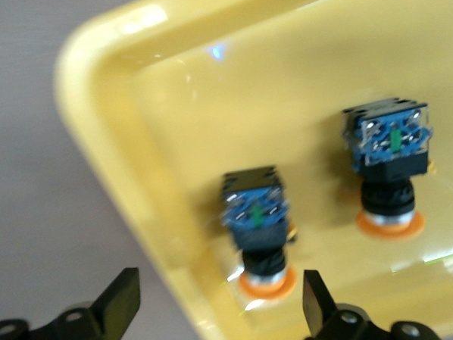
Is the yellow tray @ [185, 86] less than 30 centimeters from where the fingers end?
yep
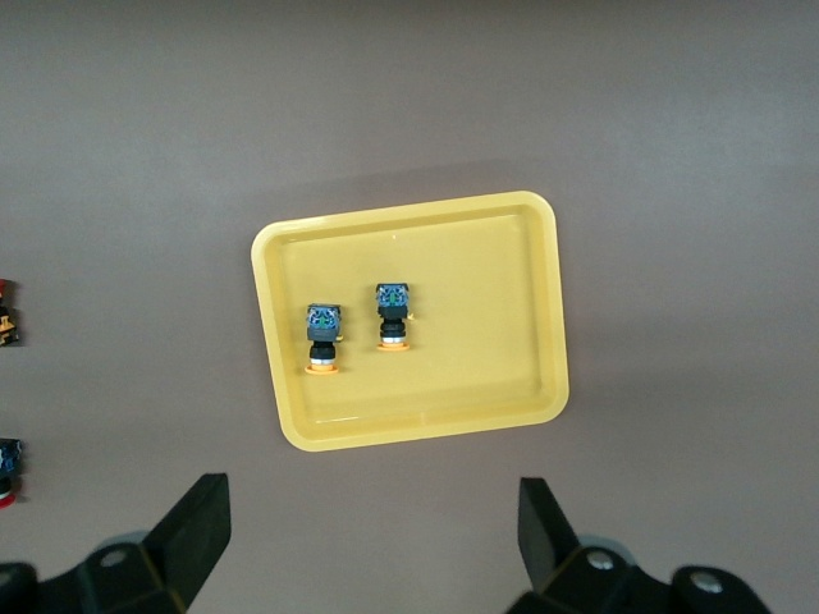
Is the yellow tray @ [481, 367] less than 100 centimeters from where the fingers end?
yep
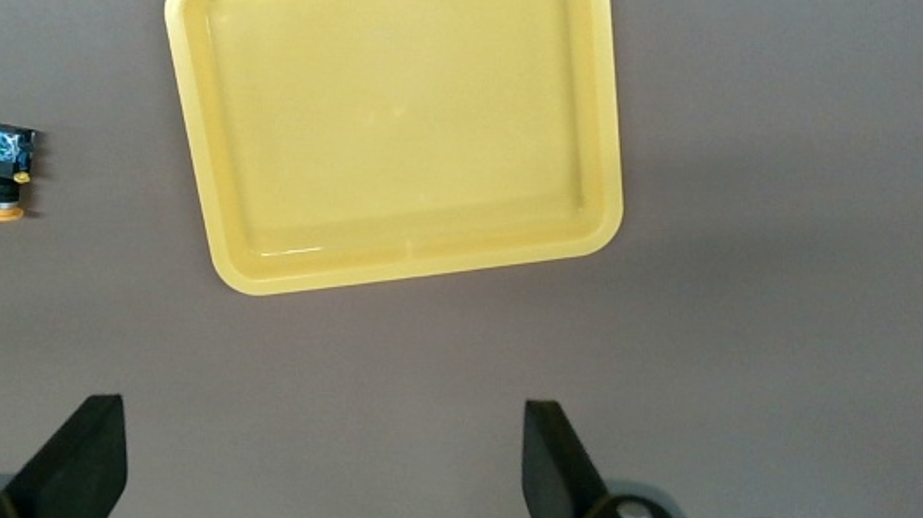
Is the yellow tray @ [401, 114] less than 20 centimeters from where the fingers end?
nope
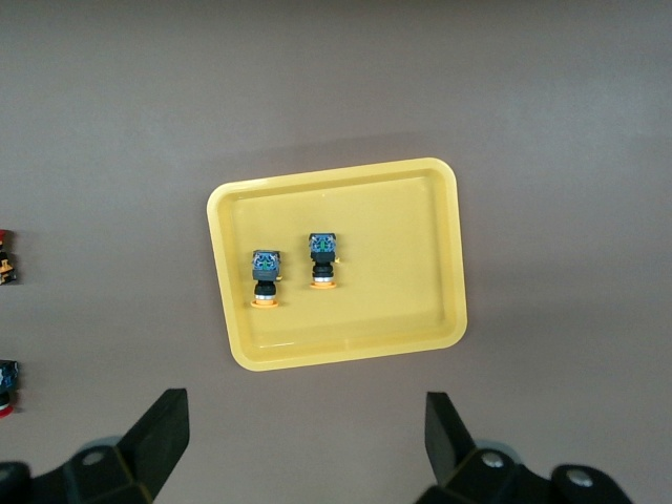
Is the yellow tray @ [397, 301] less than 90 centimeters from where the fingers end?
yep
